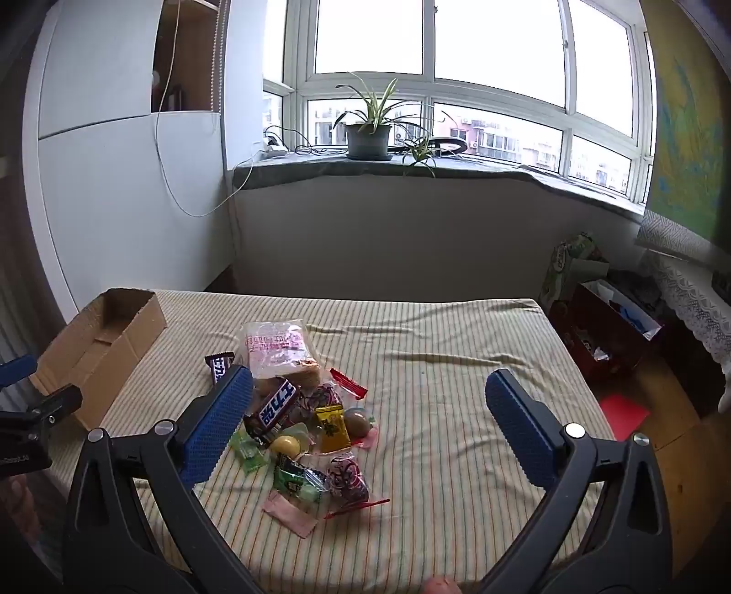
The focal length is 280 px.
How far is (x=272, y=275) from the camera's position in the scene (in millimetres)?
925

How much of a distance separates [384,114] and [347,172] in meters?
0.237

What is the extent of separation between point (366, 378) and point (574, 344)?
705mm

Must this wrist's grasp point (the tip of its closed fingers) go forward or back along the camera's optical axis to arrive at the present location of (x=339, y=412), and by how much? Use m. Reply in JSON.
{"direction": "forward", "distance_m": 0.127}

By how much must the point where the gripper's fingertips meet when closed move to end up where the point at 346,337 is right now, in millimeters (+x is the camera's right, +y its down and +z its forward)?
(-30, 32, 262)

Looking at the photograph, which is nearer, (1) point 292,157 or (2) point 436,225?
(2) point 436,225

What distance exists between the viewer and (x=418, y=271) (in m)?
0.863

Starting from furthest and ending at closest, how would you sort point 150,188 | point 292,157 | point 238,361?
point 292,157 → point 150,188 → point 238,361

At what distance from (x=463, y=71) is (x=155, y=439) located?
1.723 m

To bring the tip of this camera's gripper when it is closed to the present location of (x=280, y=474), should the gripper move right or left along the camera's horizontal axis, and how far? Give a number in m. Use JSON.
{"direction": "left", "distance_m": 0.076}

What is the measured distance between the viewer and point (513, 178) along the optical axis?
0.701m

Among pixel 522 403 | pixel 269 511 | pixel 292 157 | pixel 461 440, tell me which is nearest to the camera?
pixel 522 403

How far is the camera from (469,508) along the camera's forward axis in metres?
0.181

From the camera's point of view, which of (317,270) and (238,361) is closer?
(238,361)

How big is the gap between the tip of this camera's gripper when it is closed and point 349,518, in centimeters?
16.7

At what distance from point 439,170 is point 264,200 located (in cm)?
52.6

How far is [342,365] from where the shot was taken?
0.345 m

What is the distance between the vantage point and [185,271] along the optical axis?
0.647 m

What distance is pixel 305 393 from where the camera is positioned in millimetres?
282

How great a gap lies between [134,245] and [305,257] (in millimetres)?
526

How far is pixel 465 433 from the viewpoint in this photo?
0.253 metres

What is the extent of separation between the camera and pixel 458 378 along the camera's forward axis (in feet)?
1.067

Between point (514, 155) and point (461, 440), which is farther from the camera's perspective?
point (514, 155)

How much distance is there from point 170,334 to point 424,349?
1.303 feet

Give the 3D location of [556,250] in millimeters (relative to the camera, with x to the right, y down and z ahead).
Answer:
(633, -127, 779)

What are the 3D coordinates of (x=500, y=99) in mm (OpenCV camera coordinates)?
(724, -1028, 1148)

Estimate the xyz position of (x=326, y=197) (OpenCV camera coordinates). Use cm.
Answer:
(-11.6, -26.4, 78.0)
